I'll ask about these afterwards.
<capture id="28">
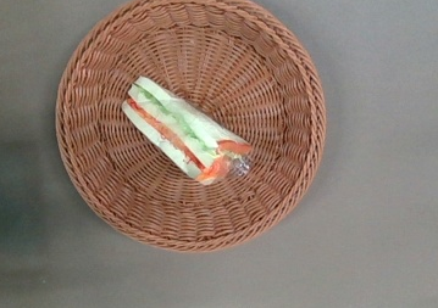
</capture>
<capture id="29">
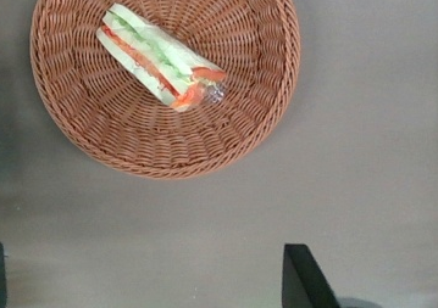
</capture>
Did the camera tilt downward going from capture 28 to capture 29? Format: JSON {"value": "yes"}
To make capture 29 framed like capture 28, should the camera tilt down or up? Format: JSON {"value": "up"}
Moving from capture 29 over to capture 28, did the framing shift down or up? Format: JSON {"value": "up"}
